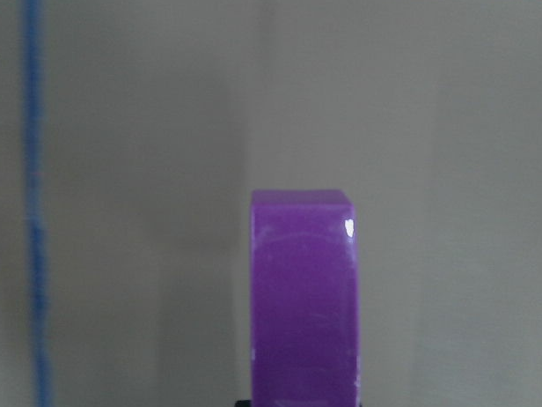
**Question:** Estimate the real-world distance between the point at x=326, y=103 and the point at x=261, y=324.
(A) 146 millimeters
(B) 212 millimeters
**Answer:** A

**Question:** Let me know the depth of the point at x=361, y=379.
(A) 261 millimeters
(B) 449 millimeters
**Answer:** A

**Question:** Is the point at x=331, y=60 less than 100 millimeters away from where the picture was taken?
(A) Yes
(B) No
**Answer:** B

